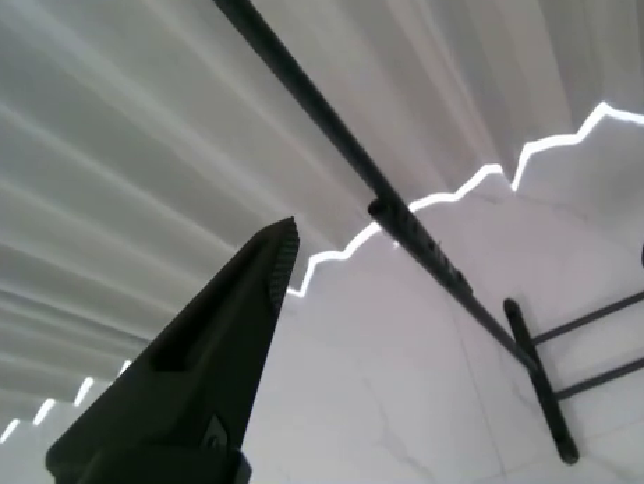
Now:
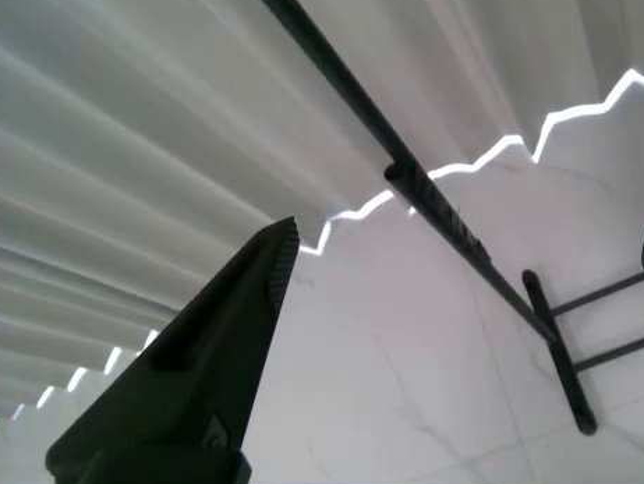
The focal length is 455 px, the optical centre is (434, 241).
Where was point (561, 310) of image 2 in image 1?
[542, 338]
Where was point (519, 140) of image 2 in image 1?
[498, 169]
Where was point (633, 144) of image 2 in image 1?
[608, 175]
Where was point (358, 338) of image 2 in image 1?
[341, 369]
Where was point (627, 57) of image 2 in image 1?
[599, 89]
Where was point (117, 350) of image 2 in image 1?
[89, 381]
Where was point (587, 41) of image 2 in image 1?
[561, 77]
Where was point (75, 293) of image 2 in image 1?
[48, 328]
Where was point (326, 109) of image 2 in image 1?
[309, 142]
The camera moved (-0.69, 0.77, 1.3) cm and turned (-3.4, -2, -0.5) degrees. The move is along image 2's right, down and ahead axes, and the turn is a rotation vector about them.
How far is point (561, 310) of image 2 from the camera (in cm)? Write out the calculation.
Same point in image 1: (542, 338)
Lens distortion: small
Without the rotation = (542, 338) rotated by (3.4, 2, 0.5) degrees = (557, 312)
Shift in x = 557 − 561 = -4 px, too small to triangulate
Estimated depth ≈ 109.7 cm
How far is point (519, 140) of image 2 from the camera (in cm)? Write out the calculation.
Same point in image 1: (498, 169)
Lens distortion: small
Without the rotation = (498, 169) rotated by (3.4, 2, 0.5) degrees = (516, 141)
Shift in x = 516 − 519 = -3 px, too small to triangulate
Estimated depth ≈ 135.6 cm
